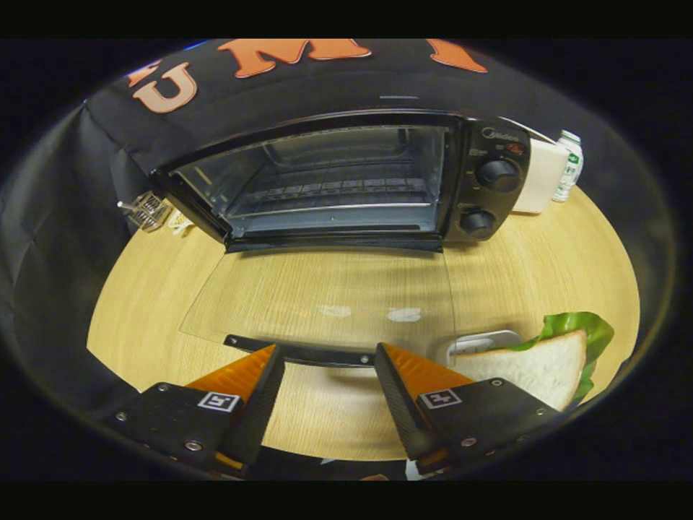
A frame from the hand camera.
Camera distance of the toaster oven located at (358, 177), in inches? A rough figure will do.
14 in
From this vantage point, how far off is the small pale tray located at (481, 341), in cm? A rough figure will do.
20 cm
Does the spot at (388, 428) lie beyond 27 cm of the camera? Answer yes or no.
no
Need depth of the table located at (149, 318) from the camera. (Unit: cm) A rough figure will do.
33 cm
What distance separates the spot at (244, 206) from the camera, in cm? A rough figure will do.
35 cm
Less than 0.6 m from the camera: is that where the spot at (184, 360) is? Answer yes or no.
yes
